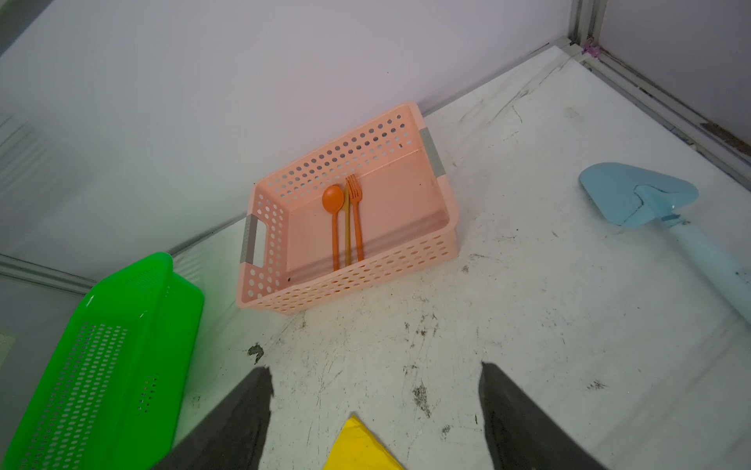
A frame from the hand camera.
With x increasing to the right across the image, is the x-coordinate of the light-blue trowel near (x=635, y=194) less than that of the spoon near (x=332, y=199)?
no

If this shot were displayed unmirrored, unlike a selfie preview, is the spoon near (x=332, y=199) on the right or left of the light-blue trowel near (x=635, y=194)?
left

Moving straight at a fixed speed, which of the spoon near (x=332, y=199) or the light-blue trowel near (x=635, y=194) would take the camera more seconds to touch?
the spoon

